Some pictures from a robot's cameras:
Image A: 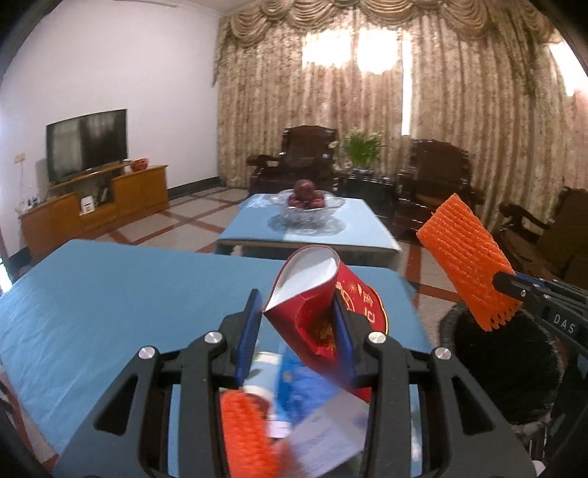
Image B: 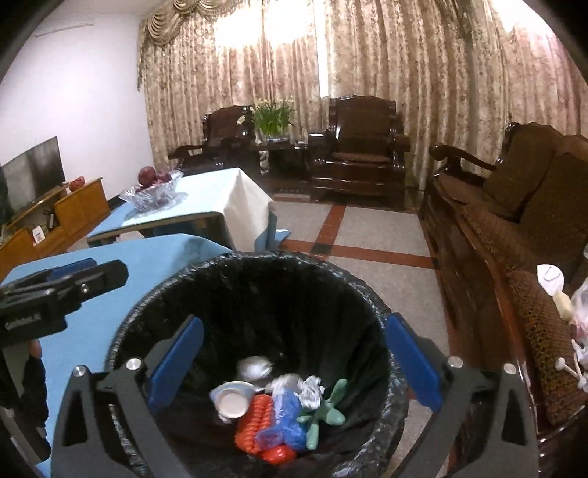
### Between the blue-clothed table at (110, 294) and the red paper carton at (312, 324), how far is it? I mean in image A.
0.530 m

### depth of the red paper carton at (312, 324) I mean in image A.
0.100 m

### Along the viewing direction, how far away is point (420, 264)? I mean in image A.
1.520 m

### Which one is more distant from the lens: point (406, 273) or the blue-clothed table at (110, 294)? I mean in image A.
point (406, 273)

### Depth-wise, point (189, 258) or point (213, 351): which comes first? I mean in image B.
point (213, 351)

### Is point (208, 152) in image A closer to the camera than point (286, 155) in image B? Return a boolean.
false

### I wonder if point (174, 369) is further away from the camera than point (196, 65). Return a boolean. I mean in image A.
false

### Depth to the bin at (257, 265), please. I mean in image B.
0.327 m

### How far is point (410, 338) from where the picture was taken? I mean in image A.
0.333 m

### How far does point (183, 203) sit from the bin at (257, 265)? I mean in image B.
0.510 m

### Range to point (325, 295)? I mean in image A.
0.101 m

